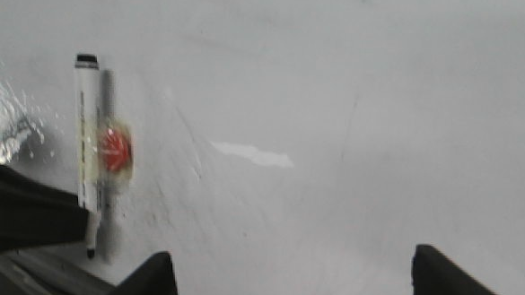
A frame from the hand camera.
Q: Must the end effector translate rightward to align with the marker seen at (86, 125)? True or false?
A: False.
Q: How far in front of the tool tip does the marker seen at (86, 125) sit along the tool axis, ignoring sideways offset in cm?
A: Approx. 21.6 cm.
